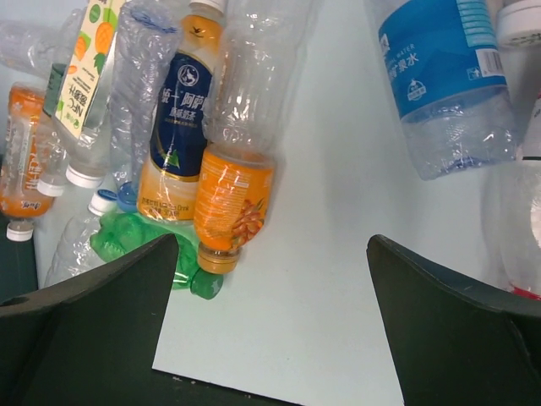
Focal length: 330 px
Could you check if the spot at pixel (118, 273) is closer to the camera than 9 inches?
[A] Yes
[B] No
A
From where this photo was taken, how far away is the spot at pixel (53, 266)?
[A] 15.6 inches
[B] 28.0 inches
A
Which is the more distant of the spot at pixel (441, 82) and the spot at pixel (310, 119)?
[A] the spot at pixel (441, 82)
[B] the spot at pixel (310, 119)
B
